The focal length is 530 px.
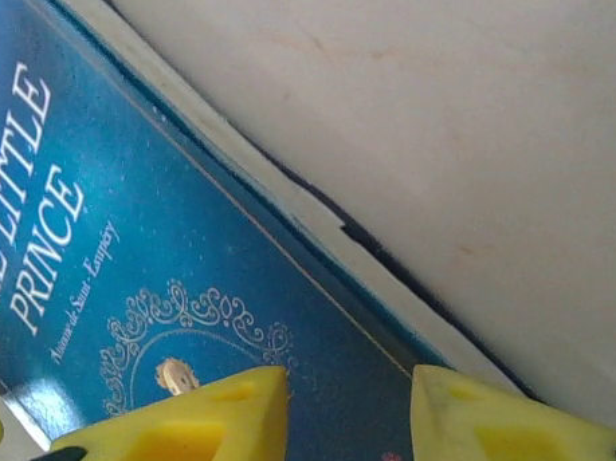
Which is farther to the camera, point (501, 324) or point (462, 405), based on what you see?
point (501, 324)

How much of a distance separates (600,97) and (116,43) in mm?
99

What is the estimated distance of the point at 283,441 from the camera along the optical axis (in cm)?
9.5

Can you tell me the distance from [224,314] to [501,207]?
0.213ft

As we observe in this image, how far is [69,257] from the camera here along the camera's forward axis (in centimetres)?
14.8

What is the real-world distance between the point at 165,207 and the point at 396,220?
0.170ft

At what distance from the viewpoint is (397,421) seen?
10.3 cm

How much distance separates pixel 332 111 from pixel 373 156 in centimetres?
1.3

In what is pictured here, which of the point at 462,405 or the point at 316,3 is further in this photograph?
the point at 316,3

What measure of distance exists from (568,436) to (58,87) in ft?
0.409

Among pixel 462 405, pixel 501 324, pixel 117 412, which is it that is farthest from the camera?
pixel 117 412

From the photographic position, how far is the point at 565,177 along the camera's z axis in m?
0.090

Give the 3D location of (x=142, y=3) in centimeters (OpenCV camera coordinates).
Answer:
(-3.9, -5.5, 12.6)

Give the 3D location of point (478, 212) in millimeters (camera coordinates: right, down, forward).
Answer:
(33, -3, 99)

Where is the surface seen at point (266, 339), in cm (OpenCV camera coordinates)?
(-0.9, 2.4, 11.7)

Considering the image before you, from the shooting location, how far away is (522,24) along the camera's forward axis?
0.086m

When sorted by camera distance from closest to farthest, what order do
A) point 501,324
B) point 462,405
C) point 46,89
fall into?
point 462,405
point 501,324
point 46,89

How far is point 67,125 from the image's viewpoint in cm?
12.9

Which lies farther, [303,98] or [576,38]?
[303,98]

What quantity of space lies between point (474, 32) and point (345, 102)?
0.094 ft

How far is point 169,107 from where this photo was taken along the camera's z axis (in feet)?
0.367

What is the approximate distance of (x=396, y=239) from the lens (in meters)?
0.110

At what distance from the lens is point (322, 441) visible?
0.118 meters
